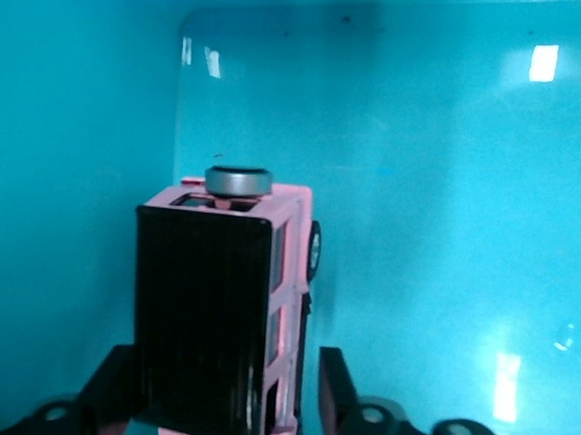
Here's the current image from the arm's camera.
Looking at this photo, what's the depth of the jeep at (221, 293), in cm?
12.0 centimeters
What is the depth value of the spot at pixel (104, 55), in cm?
14.3 centimeters
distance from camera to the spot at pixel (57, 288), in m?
0.134 meters
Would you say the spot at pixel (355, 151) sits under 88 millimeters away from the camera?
no
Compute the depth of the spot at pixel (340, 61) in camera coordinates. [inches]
6.8 inches
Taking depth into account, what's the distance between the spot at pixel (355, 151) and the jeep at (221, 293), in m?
0.084 meters
